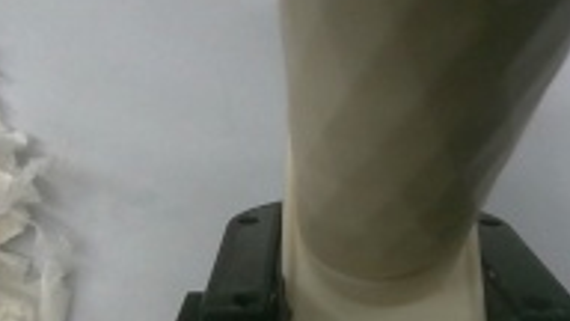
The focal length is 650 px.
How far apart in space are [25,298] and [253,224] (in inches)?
4.01

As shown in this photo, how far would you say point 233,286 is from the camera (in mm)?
82

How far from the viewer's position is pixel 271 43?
22.0 cm

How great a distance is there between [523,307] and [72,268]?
5.58 inches

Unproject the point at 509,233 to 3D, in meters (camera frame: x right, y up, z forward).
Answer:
(0.033, -0.011, 0.095)

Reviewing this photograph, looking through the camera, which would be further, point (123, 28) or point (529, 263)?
point (123, 28)

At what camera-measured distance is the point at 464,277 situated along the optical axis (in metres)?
0.084

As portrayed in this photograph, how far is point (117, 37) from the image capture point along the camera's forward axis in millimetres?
227

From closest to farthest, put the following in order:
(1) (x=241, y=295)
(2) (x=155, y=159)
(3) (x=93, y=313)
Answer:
(1) (x=241, y=295) → (3) (x=93, y=313) → (2) (x=155, y=159)

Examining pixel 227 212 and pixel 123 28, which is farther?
pixel 123 28

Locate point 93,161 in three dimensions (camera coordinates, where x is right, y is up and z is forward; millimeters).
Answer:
(-59, -1, 202)

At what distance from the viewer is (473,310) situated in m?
0.081

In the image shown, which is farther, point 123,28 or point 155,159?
point 123,28

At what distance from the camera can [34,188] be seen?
186 millimetres

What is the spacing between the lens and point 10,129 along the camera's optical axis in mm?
209

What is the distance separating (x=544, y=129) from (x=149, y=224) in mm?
121

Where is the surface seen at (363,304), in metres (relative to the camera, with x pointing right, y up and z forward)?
(0.010, -0.019, 0.083)

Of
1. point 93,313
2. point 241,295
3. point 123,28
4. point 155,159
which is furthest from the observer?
point 123,28

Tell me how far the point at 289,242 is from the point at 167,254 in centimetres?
9.8

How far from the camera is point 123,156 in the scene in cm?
20.2

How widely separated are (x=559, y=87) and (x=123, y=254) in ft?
0.464

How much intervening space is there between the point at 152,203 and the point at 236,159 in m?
0.028

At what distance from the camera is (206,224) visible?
187 mm
